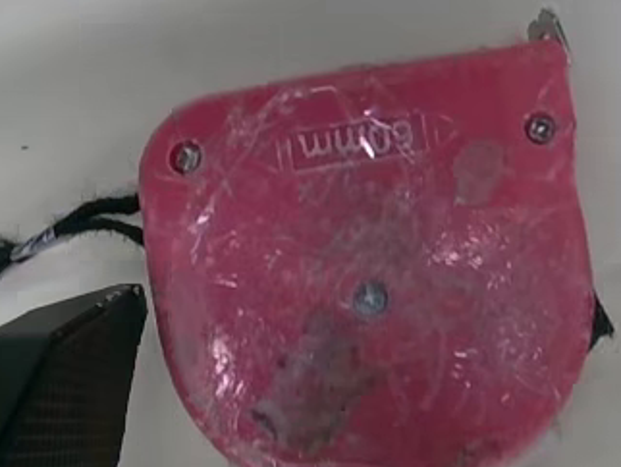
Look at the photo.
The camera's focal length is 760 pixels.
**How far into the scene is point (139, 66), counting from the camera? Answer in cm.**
Somewhere near 11.4 centimeters.

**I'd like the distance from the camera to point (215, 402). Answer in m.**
The camera is 0.092 meters from point (215, 402).

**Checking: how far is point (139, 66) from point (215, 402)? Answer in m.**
My estimate is 0.052 meters.

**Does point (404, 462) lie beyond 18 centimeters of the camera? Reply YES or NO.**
NO.

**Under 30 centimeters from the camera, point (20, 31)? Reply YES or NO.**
YES.

